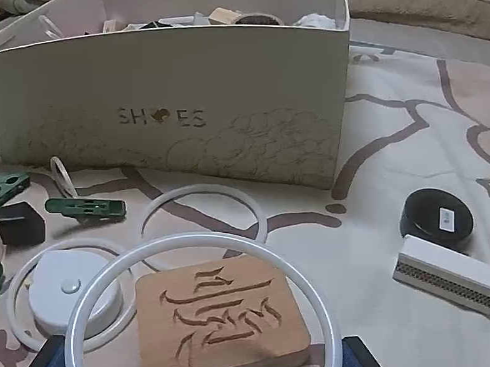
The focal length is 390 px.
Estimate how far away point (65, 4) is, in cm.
36.4
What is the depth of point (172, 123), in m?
0.249
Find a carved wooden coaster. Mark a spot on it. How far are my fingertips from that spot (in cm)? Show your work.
Where the fingertips would meet: at (209, 344), depth ~ 12.9 cm
Carved wooden coaster: at (207, 318), depth ~ 17.3 cm
Ahead = object depth - fingertip depth = 17.3 - 12.9 = 4.4 cm
Right of the fingertips ~ 0.0 cm
Down from the fingertips ~ 0.0 cm
Straight-line distance = sqrt(ahead**2 + right**2 + down**2) = sqrt(4.4**2 + 0.0**2 + 0.0**2) = 4.4 cm
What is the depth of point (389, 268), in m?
0.203
